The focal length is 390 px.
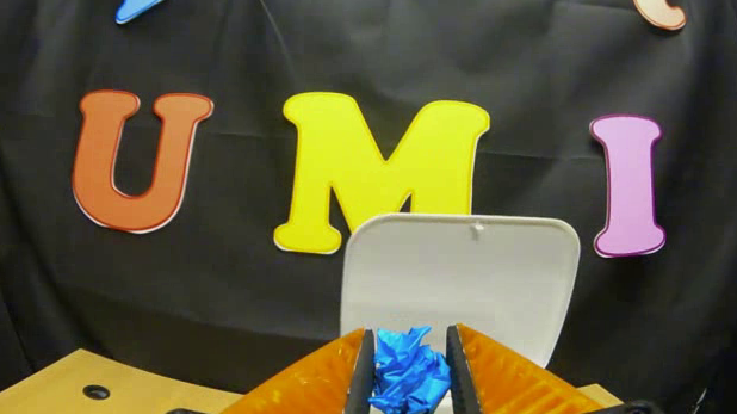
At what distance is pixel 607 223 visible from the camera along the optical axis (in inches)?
22.48

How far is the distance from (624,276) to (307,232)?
1.902 feet

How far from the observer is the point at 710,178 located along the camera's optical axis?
54.5 centimetres

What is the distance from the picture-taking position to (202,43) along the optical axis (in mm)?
569

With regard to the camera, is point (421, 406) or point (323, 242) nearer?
point (421, 406)

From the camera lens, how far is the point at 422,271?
259mm

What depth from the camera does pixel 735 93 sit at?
0.509 meters

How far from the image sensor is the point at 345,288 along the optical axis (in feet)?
0.860

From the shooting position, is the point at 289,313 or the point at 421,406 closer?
the point at 421,406

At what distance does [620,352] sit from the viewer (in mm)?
594

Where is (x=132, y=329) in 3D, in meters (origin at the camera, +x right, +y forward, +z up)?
(-0.437, 0.571, -0.266)

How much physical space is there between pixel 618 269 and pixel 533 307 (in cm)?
46.3

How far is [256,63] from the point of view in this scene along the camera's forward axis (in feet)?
1.899

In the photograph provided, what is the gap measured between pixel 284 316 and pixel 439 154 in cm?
38.8

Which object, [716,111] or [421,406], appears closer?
[421,406]

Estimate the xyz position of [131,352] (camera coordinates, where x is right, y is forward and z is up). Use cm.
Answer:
(-45.6, 57.3, -32.4)

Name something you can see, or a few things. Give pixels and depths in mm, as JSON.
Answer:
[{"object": "crumpled paper", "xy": [408, 376], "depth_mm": 123}, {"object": "raised lid", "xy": [458, 282], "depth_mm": 262}]

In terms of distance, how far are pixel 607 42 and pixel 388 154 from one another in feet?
1.636
